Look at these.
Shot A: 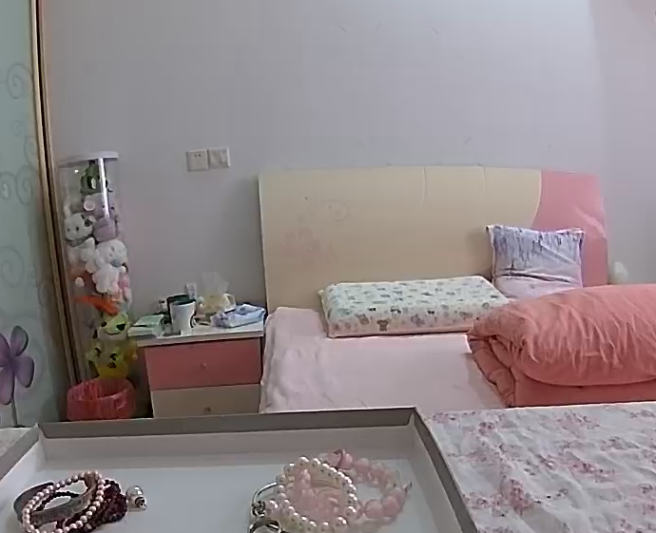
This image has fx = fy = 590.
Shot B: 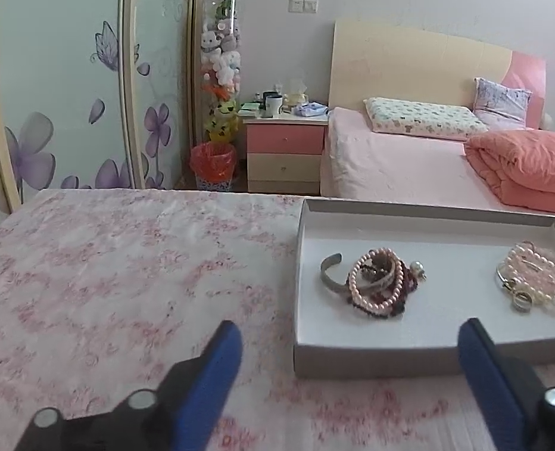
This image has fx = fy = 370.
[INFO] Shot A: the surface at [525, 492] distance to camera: 37 centimeters
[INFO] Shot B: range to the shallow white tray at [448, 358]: 21 centimeters
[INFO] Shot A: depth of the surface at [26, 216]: 206 centimeters
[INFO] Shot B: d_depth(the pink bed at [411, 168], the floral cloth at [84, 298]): 110 centimeters
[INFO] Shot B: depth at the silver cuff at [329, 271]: 33 centimeters
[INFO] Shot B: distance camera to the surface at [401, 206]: 39 centimeters
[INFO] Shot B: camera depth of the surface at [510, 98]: 186 centimeters
